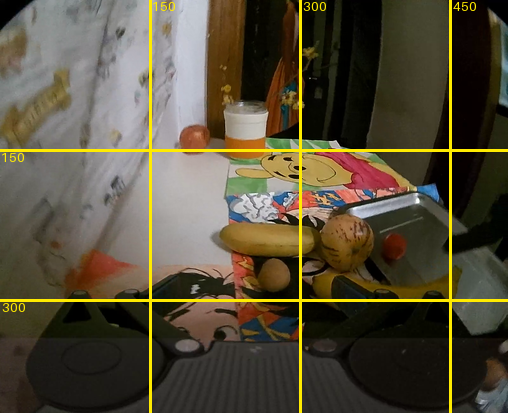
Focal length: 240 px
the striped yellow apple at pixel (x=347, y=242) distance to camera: 0.199 m
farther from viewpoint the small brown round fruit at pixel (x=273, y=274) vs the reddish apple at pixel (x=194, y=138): The reddish apple
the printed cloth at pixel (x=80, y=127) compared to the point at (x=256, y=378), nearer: The point at (x=256, y=378)
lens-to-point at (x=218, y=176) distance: 0.383 m
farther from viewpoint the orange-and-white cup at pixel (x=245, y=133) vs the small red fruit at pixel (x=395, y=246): The orange-and-white cup
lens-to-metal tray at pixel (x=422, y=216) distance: 0.300 m
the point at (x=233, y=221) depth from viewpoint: 0.281 m
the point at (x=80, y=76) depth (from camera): 0.111 m
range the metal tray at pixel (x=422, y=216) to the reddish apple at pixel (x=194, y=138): 0.435 m
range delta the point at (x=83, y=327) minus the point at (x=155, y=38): -0.156 m
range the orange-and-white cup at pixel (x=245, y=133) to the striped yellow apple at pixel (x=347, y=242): 0.297 m
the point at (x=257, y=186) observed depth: 0.358 m
